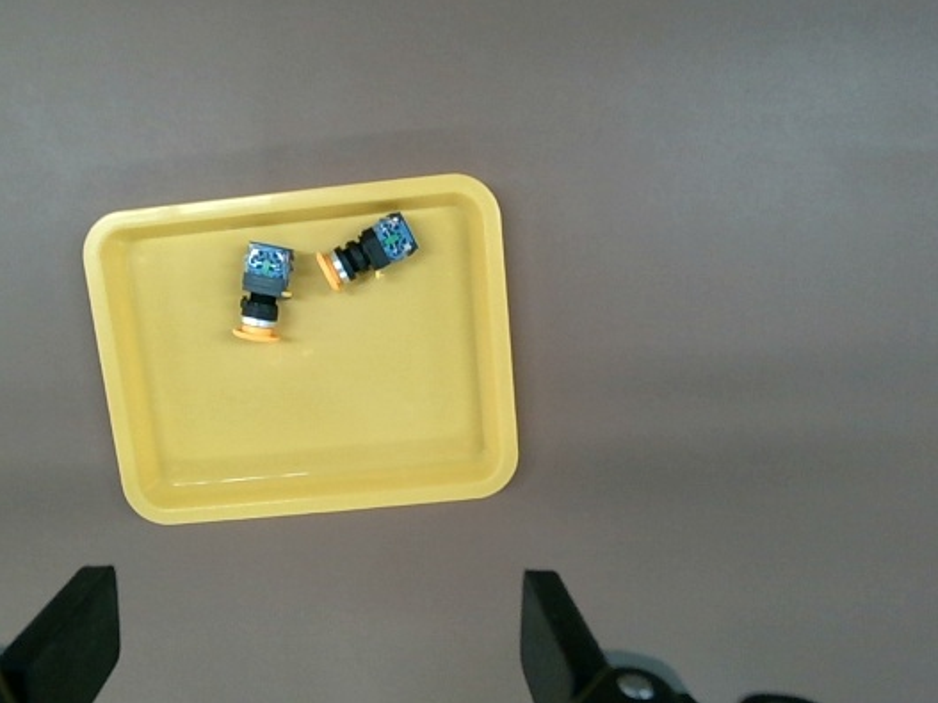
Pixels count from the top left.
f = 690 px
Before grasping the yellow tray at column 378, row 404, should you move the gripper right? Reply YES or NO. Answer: YES
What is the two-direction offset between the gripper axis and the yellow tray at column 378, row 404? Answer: right: 0.8 in / down: 1.9 in
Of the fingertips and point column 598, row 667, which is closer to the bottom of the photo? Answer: point column 598, row 667
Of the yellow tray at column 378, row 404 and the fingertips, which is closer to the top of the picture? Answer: the yellow tray at column 378, row 404
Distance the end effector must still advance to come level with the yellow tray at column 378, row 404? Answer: 16.7 in
